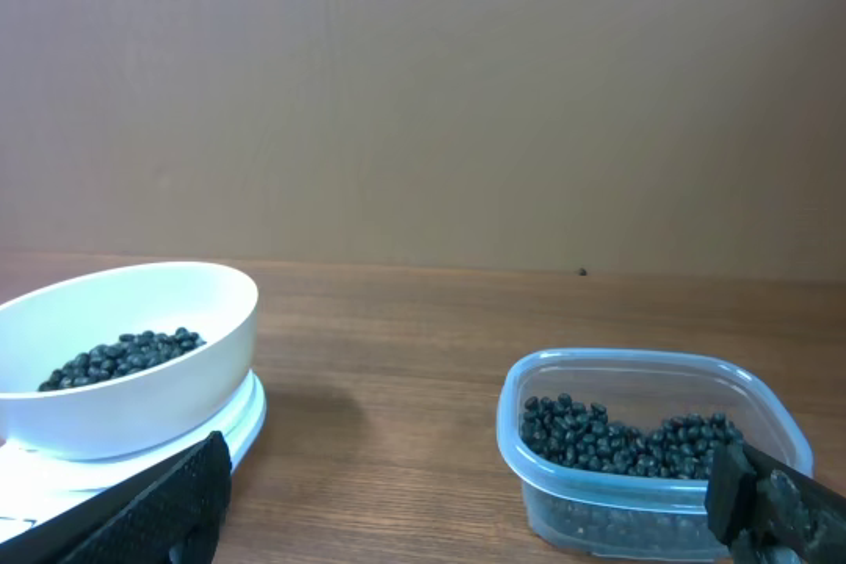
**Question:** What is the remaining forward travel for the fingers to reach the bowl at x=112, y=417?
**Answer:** approx. 13.9cm

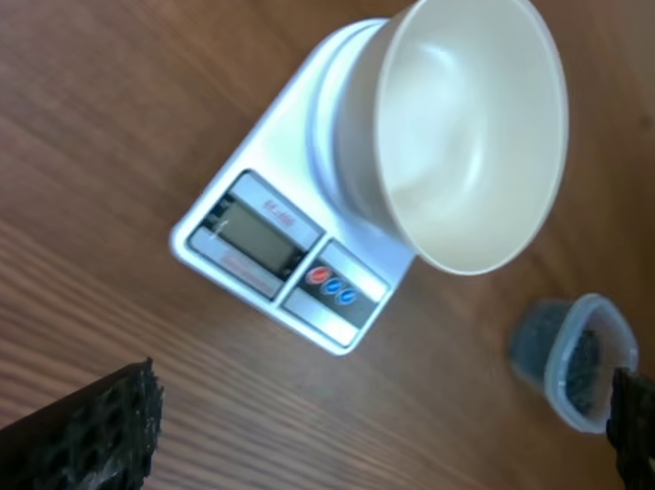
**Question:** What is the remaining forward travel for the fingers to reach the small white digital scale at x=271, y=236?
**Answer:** approx. 18.6cm

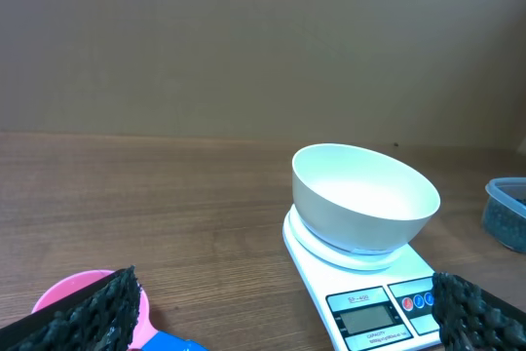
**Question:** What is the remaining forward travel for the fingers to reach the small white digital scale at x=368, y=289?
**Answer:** approx. 16.5cm

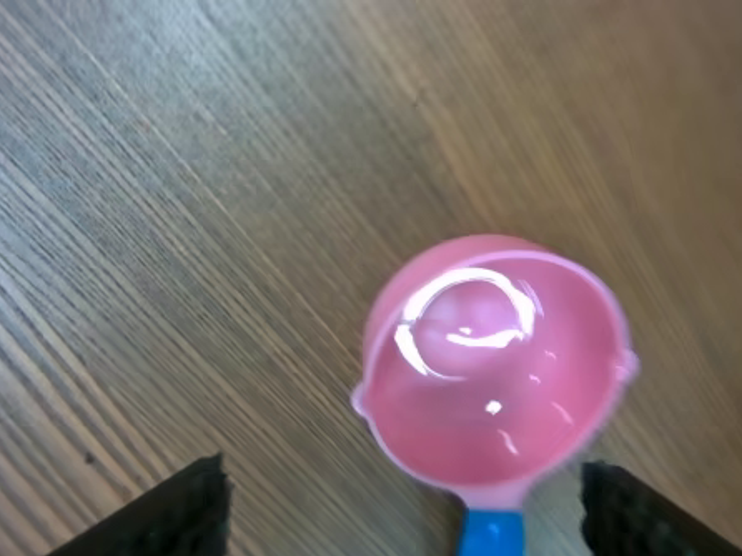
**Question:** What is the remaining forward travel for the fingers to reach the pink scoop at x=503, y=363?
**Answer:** approx. 7.5cm

